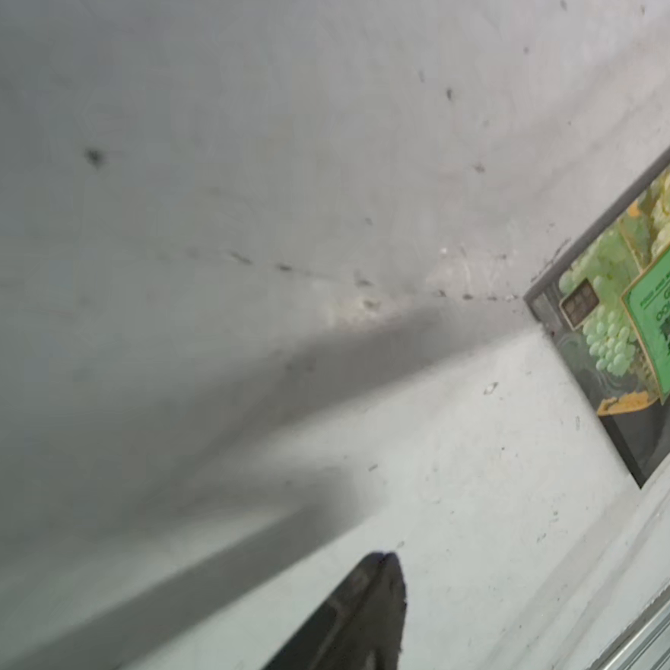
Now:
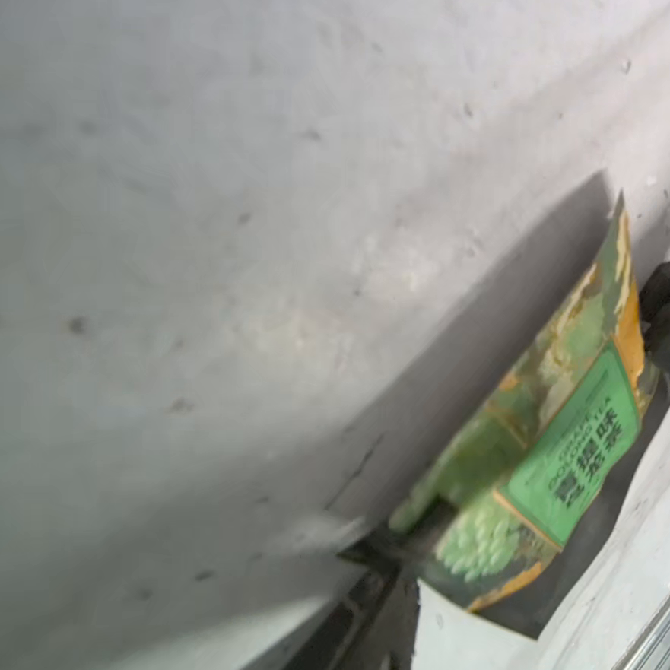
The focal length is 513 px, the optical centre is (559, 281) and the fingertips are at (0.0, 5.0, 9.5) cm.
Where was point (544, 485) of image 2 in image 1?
[653, 314]
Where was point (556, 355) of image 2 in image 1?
[664, 206]
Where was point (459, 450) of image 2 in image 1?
[600, 250]
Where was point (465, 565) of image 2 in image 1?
[598, 351]
